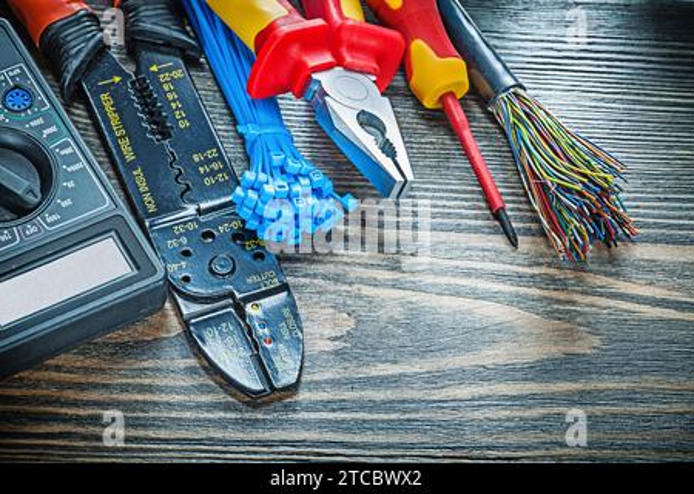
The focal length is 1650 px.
I want to know how far the colorful electrical wire bundle at [563, 176] is from the camera.
(a) 253 millimetres
(b) 547 millimetres
(b)
Give me the range from the camera to the pliers metal jaw.
(a) 1059 millimetres
(b) 538 millimetres
(b)
What's the distance to the spot at pixel [332, 206] from the camera position?
(a) 530 millimetres
(b) 843 millimetres
(a)
